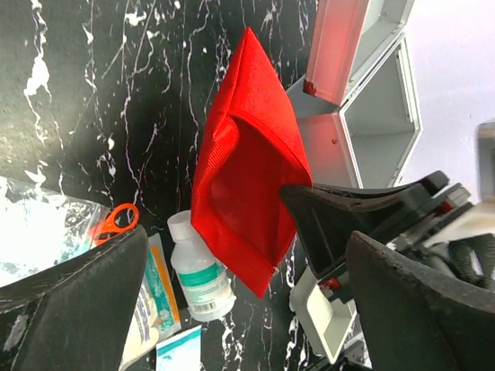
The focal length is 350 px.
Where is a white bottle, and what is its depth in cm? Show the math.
Position in the image: (206, 284)
Endpoints: (177, 214), (218, 318)
Size in the image = sqrt((218 - 177)^2 + (318 - 214)^2) = 112 px
Real size: about 10.3 cm
Distance from the camera = focal length * real size / size in the image = 350 * 10.3 / 112 = 32.2 cm
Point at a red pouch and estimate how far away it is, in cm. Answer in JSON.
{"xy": [251, 154], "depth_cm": 26.7}
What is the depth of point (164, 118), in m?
0.325
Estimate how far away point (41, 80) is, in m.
0.244
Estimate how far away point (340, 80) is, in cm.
31.4
